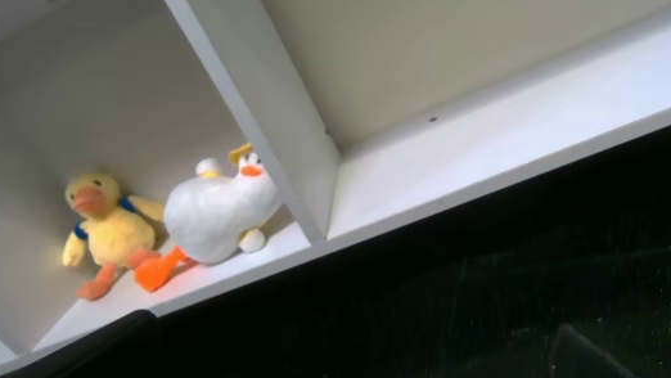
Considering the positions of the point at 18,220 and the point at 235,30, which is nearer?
the point at 235,30

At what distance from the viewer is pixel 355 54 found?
454mm

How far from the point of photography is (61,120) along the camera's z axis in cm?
46.8

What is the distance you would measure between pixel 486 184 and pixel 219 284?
22.8cm

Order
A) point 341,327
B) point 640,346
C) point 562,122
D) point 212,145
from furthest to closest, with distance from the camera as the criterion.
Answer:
1. point 212,145
2. point 341,327
3. point 562,122
4. point 640,346

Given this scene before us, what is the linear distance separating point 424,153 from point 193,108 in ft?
0.814

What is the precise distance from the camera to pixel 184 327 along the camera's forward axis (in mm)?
492

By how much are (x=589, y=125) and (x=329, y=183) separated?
0.718 feet

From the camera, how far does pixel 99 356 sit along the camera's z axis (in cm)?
7.6

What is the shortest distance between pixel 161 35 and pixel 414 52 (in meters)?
0.257

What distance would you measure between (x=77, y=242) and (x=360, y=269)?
1.001 feet

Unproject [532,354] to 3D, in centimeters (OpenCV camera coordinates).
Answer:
(12.7, 10.6, 26.1)

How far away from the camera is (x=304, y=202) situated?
0.314 metres

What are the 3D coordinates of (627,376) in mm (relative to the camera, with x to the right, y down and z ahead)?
(53, 34, 73)

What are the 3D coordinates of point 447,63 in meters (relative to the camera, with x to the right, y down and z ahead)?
(0.124, -0.138, 0.456)

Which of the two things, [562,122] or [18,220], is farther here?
[18,220]

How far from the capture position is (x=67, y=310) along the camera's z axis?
452 mm

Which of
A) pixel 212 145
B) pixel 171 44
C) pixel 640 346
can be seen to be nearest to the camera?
pixel 640 346

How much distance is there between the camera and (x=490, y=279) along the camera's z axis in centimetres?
33.4

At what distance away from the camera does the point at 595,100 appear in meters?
0.316

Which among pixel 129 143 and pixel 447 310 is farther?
pixel 129 143

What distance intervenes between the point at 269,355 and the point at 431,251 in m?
0.177

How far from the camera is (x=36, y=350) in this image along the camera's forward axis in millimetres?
409
